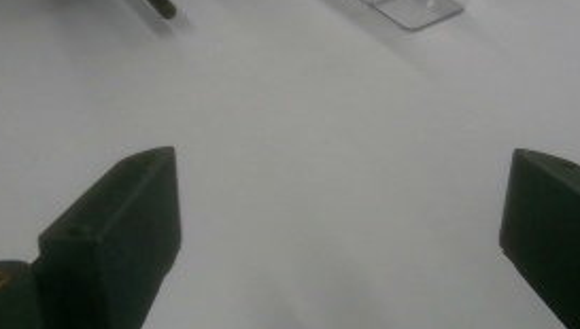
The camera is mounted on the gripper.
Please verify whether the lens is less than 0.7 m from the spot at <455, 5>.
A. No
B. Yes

B.

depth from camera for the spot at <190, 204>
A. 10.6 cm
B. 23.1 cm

B.

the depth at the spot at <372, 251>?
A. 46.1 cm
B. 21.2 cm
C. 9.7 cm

B.

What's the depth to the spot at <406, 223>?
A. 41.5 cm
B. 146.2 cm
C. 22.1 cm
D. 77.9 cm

C.

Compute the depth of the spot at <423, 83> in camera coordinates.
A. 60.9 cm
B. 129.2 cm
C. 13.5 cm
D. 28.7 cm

D.

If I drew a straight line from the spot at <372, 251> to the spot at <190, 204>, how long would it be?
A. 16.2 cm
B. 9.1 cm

B.

